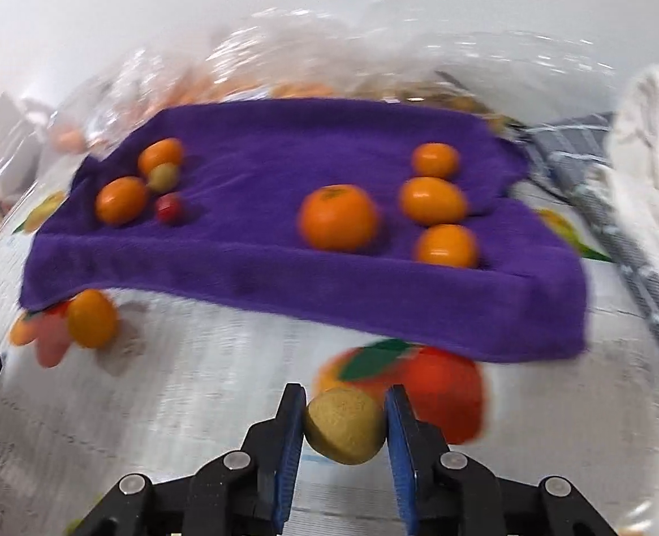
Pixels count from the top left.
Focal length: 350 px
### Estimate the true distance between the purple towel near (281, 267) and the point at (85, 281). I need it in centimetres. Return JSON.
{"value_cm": 15.1}

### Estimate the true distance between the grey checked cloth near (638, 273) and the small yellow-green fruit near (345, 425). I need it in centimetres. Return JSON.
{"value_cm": 22.4}

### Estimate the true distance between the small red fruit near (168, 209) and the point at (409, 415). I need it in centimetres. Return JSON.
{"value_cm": 20.7}

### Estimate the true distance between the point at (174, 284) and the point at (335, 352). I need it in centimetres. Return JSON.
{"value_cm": 10.0}

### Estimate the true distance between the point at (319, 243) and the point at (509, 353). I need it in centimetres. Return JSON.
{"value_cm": 11.7}

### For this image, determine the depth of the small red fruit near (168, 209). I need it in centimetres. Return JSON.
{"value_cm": 22.3}

